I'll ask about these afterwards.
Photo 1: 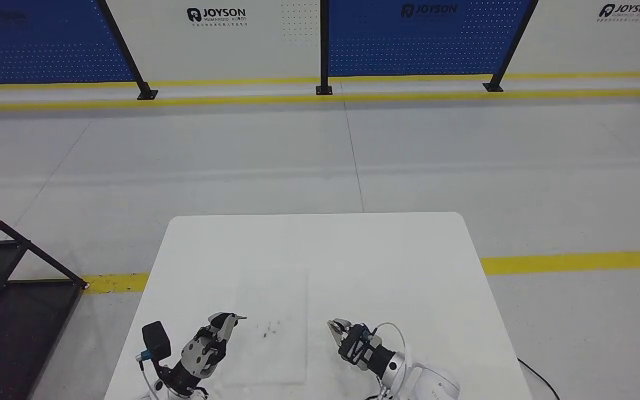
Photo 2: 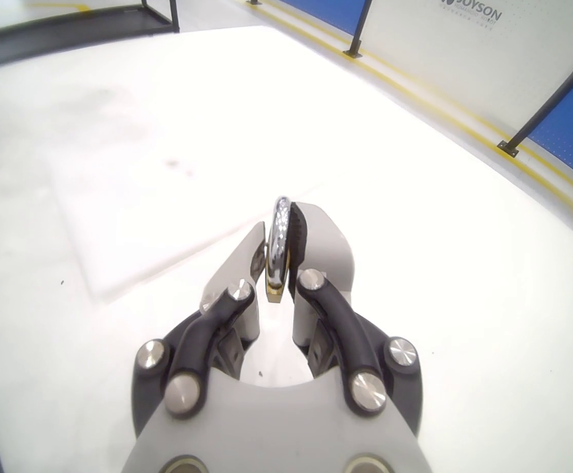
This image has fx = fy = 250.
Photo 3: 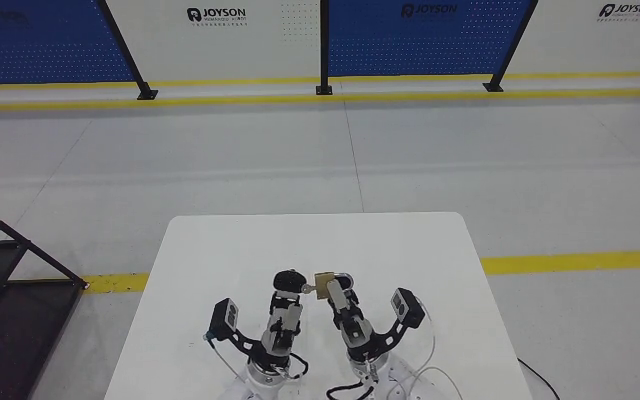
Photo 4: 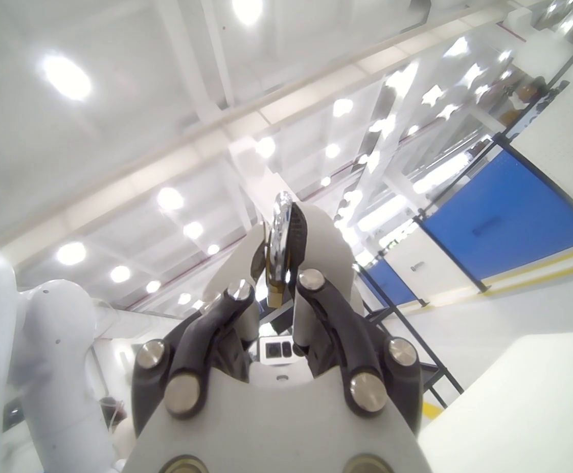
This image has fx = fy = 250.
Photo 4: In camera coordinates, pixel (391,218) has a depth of 640.4 cm.
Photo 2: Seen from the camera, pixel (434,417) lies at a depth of 18.0 cm.
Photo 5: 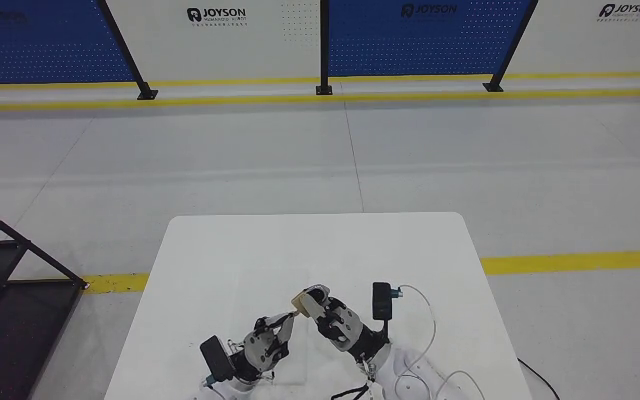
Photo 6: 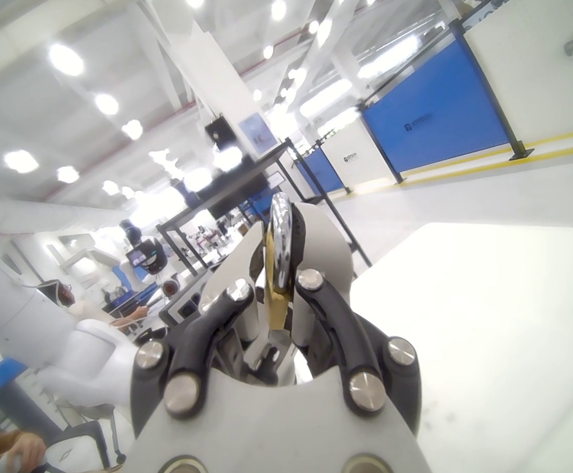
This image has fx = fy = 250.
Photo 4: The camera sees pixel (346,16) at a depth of 349.7 cm.
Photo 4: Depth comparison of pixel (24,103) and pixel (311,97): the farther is pixel (311,97).
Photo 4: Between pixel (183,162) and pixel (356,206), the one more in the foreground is pixel (183,162).
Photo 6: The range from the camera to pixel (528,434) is 21.4 cm.
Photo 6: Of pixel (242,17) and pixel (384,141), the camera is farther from pixel (242,17).
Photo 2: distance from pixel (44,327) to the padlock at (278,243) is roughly 19.0 cm
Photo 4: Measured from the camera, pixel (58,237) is 328.5 cm away.
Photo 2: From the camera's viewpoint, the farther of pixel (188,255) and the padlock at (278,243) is pixel (188,255).
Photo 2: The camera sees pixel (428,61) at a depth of 172.4 cm.
